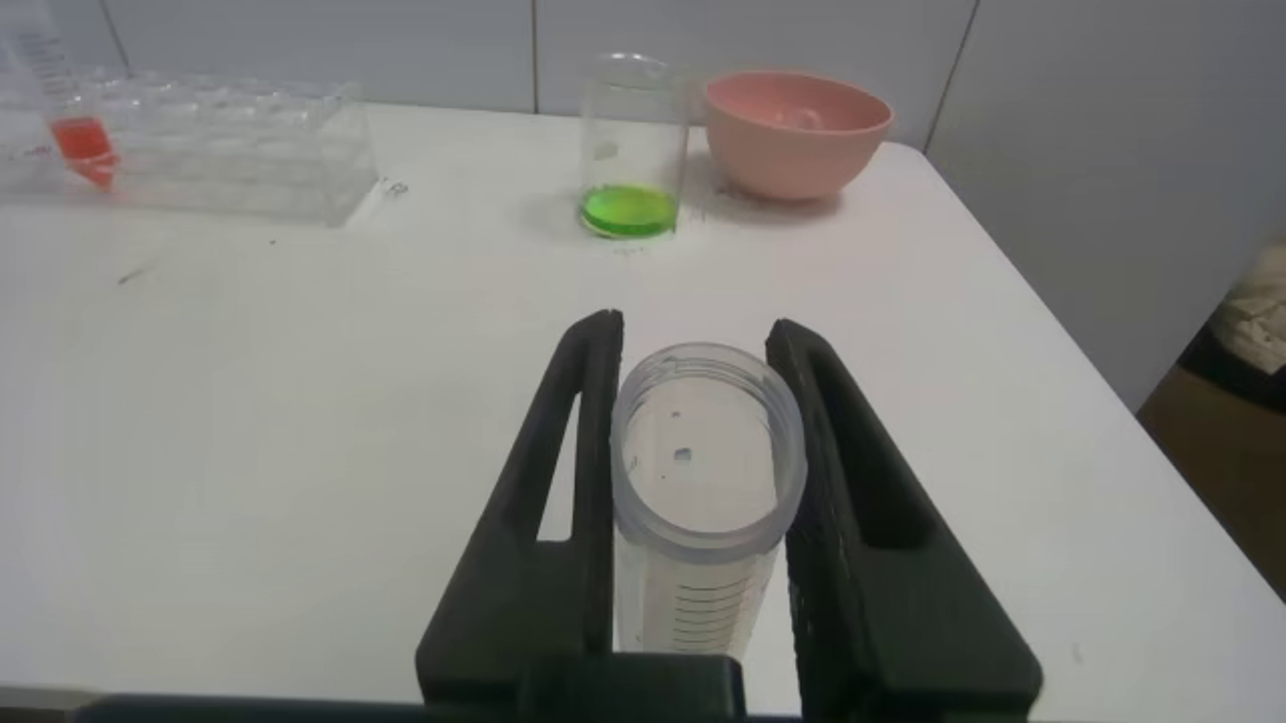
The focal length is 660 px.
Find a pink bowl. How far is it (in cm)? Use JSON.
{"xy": [760, 131], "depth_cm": 46.0}
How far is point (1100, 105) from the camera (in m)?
0.629
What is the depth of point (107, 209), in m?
0.452
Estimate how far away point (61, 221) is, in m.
0.437
